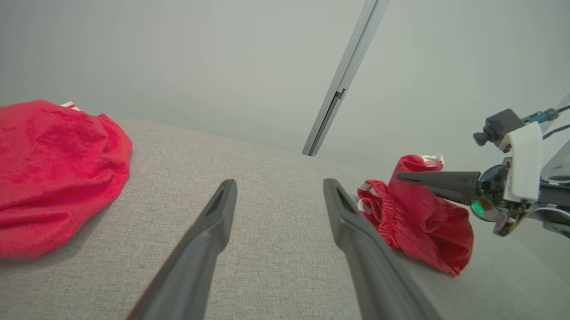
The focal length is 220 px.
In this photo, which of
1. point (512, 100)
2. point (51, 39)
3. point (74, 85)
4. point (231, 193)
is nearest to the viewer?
point (231, 193)

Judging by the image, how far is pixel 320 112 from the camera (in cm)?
75.4

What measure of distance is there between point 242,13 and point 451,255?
67.7cm

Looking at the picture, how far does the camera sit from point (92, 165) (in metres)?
0.216

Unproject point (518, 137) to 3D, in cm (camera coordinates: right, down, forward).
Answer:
(21.9, -3.0, 19.2)

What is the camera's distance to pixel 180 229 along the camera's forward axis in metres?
0.217

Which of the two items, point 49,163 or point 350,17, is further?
point 350,17

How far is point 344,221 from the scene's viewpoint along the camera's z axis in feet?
0.260

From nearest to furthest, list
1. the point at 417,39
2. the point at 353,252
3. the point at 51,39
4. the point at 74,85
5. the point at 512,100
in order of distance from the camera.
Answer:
the point at 353,252 → the point at 51,39 → the point at 74,85 → the point at 417,39 → the point at 512,100

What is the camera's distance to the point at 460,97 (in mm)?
808

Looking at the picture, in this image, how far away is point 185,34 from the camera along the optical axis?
0.560 m

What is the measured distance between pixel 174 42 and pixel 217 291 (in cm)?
62.7

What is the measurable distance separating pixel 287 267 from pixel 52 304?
181mm

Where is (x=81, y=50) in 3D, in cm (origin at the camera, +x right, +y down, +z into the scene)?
(-51.7, -30.6, 53.1)

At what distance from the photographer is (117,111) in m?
0.623

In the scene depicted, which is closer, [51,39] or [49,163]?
[49,163]

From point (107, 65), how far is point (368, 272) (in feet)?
2.509

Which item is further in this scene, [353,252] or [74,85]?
[74,85]

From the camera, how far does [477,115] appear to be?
86.2 centimetres

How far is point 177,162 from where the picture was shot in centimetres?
30.8

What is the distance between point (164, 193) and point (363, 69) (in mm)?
700

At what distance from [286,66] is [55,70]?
0.617 metres

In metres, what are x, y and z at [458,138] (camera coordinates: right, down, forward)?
(0.746, -0.132, 0.910)
